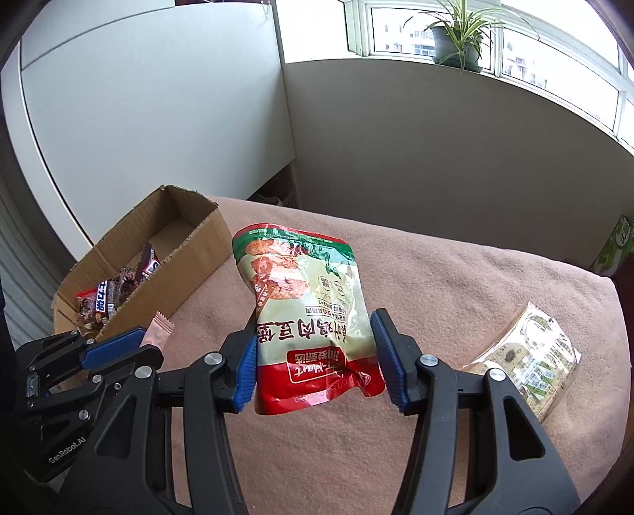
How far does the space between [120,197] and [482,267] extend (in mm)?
532

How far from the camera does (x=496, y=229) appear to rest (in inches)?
22.72

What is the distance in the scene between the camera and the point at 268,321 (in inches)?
3.81

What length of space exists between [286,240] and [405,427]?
0.161 metres

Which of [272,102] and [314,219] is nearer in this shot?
[314,219]

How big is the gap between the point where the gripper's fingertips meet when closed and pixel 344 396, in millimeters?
85

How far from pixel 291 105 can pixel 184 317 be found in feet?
2.120

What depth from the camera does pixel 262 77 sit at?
1.669 feet

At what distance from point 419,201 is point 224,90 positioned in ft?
1.932

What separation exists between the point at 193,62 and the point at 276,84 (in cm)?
28.2

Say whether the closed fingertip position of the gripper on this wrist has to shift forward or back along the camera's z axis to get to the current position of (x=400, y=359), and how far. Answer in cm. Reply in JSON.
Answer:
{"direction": "back", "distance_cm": 5.0}

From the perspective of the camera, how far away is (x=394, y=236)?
0.269 m

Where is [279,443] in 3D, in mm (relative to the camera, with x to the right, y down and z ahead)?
(-30, 146, 140)

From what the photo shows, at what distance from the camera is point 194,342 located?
207 mm

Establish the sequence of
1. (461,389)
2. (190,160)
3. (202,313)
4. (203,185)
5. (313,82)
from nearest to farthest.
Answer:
(461,389), (202,313), (190,160), (203,185), (313,82)

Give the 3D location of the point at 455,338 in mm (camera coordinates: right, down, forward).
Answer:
(119, 77, 178)

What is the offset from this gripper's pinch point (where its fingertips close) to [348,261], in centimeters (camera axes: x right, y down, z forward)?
(1.6, -3.0, 0.9)

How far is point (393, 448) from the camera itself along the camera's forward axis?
0.128 m

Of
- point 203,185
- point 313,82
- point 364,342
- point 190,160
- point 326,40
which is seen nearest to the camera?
point 364,342

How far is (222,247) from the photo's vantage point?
0.262 meters

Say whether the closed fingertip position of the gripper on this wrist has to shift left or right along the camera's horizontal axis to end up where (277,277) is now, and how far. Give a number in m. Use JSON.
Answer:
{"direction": "left", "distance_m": 0.020}

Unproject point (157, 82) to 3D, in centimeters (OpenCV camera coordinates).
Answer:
(-28.5, -29.7, 28.6)

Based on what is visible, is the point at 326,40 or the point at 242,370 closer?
the point at 242,370

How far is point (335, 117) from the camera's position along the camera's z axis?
23.64 inches

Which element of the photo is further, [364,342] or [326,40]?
[326,40]

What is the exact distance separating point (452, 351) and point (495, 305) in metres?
0.069

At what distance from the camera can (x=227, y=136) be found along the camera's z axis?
49.2 centimetres
